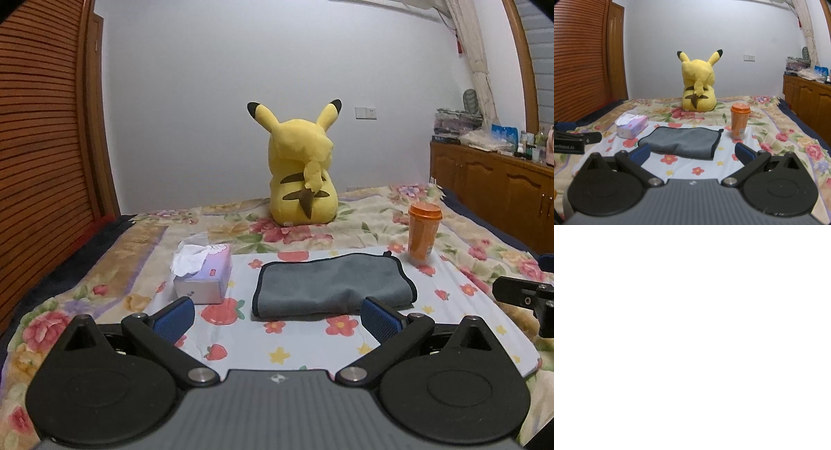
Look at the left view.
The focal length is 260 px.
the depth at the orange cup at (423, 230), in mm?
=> approximately 496 millimetres
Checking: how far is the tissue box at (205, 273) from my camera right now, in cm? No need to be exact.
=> approximately 45 centimetres
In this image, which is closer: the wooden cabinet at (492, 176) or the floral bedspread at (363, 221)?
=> the floral bedspread
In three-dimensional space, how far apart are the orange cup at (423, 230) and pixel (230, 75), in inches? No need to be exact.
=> approximately 64 inches
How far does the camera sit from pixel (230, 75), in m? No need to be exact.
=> approximately 1.49 metres
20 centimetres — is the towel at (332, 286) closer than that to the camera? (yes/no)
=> no
